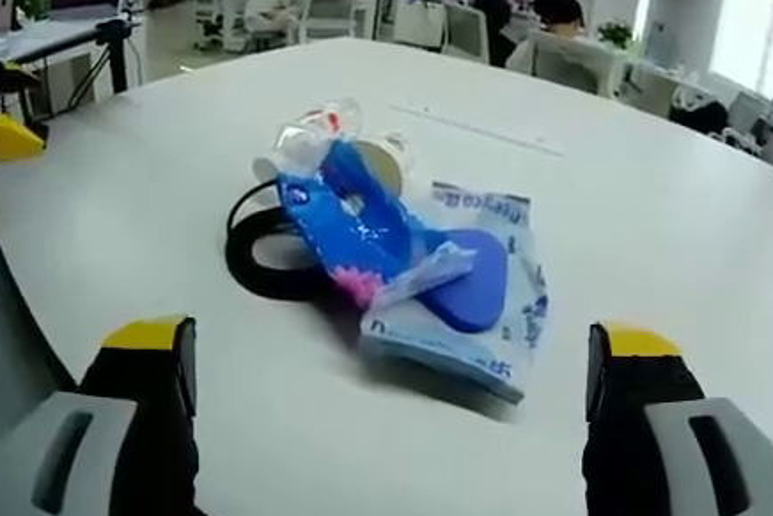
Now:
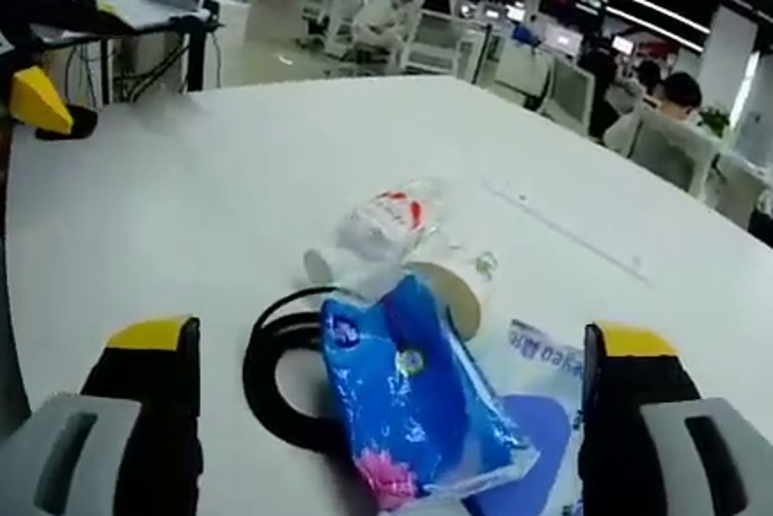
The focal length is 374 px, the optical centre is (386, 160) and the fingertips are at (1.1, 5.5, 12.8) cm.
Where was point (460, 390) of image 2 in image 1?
[398, 214]
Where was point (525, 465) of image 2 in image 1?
[467, 253]
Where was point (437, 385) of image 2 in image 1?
[379, 216]
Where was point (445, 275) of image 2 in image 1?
[365, 143]
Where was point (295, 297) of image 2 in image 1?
[253, 192]
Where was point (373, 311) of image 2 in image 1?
[315, 177]
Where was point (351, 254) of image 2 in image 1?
[289, 160]
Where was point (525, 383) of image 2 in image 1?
[454, 223]
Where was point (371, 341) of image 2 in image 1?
[319, 197]
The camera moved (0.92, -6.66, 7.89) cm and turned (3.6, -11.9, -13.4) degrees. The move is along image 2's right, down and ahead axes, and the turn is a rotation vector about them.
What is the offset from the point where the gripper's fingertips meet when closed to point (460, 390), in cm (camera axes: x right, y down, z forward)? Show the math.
Same point in image 1: (398, 214)
Lens distortion: too large to triangulate
Estimated depth ≈ 17.1 cm
Right of the camera ≈ 3.9 cm
Down from the camera ≈ 12.4 cm
From the fingertips = (right, down, depth) − fingertips = (3.9, 12.4, 17.1) − (1.1, 5.5, 12.8) = (2.8, 6.9, 4.3) cm
Between the fingers? no
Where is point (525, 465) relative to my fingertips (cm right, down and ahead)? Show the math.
Same point in image 1: (467, 253)
Lens distortion: too large to triangulate
Estimated depth ≈ 13.3 cm
Right of the camera ≈ 7.1 cm
Down from the camera ≈ 15.5 cm
From the fingertips = (right, down, depth) − fingertips = (7.1, 15.5, 13.3) − (1.1, 5.5, 12.8) = (6.0, 10.0, 0.5) cm
Between the fingers? no
